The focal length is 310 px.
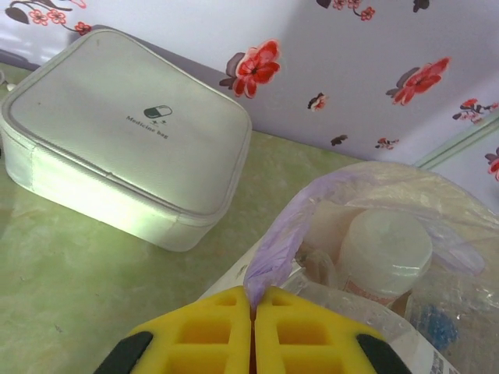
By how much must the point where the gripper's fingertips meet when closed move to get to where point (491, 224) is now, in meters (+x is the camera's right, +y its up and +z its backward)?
(0.165, 0.004, -0.114)

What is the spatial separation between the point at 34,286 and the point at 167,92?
0.903 feet

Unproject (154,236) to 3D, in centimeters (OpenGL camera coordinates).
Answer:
(-11.5, -6.0, -37.1)

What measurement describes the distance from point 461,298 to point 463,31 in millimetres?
501

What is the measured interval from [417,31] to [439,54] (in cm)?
8.3

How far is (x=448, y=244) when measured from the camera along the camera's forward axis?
0.215 m

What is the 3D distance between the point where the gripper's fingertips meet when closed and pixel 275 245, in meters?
0.015

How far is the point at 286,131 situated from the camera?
66.1 centimetres

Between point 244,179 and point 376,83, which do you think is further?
point 376,83

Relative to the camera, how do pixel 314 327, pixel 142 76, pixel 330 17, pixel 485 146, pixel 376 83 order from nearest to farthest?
pixel 314 327
pixel 142 76
pixel 330 17
pixel 376 83
pixel 485 146

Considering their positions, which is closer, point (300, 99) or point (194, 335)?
point (194, 335)

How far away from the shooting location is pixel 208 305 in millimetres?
76

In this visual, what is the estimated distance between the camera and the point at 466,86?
0.630 m

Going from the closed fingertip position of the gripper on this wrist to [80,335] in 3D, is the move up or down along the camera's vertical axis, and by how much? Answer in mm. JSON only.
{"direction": "down", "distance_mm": 122}

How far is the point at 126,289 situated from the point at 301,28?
43.9cm

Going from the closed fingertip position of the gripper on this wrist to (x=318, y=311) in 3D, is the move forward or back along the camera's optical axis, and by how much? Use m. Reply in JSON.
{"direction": "back", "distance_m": 0.022}

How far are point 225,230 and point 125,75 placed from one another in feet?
0.826

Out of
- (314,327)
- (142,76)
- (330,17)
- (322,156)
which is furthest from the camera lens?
(322,156)

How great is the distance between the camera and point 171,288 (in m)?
0.377

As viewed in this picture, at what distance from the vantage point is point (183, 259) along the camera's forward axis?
40.3 cm

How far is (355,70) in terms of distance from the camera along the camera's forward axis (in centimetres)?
54.9

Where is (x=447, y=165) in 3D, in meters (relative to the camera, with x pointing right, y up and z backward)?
(0.531, 0.057, -0.813)

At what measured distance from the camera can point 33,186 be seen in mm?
340

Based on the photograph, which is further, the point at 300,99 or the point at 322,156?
the point at 322,156

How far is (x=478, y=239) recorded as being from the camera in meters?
0.212

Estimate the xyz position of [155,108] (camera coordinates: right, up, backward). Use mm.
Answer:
(-120, 100, -391)

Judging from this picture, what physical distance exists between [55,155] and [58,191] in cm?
5.6
